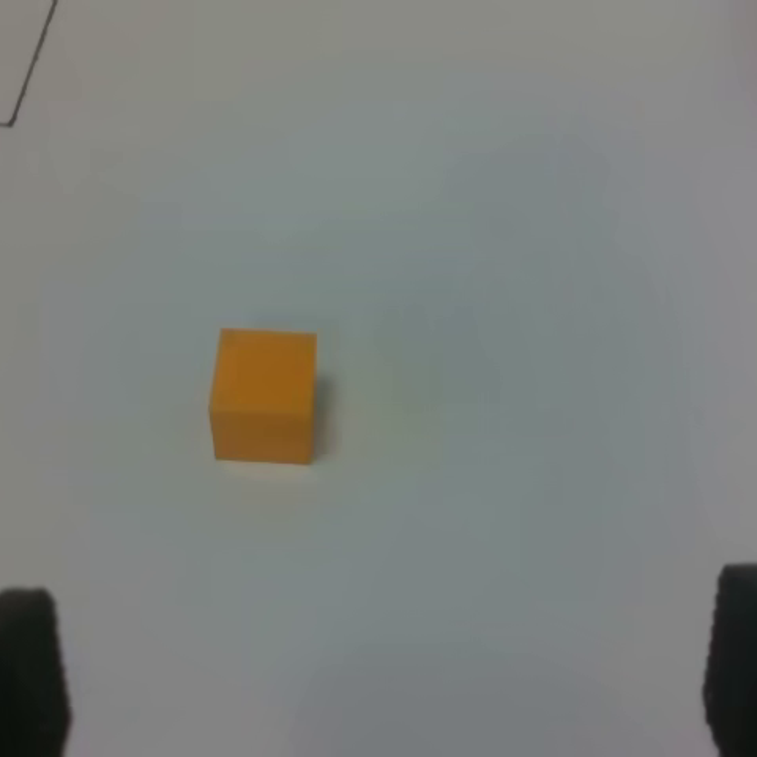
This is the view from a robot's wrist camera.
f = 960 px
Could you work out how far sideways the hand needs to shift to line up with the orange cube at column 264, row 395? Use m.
0.027 to the left

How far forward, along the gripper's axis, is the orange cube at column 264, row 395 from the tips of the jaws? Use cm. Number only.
24.8

